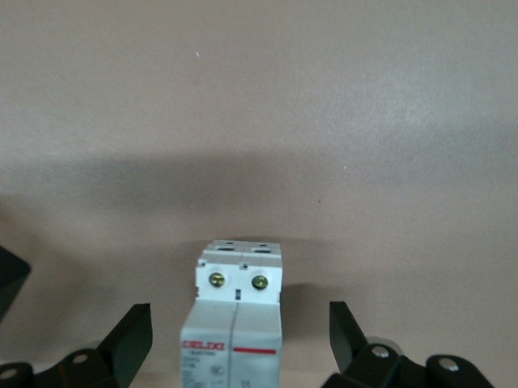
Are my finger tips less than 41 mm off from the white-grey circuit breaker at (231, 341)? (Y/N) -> N
